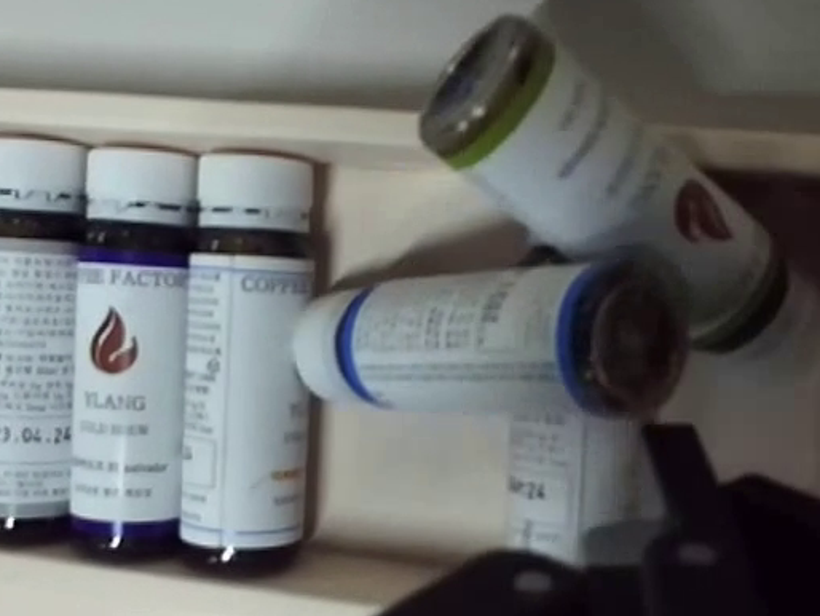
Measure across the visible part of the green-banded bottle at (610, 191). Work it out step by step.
Actual size ≈ 2.2 cm
Edges: (560, 252), (659, 133)
Size in pixels = √((659 - 560)² + (252 - 133)²) = 155 px
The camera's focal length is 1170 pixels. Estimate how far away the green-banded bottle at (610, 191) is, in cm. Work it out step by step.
Depth = focal length × actual size / size in pixels = 1170 × 2.2 / 155 = 16.6 cm
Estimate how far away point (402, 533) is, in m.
0.220
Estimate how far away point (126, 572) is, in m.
0.219
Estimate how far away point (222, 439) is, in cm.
21.5
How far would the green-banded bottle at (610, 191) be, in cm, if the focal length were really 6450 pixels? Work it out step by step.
Depth = focal length × actual size / size in pixels = 6450 × 2.2 / 155 = 91.5 cm
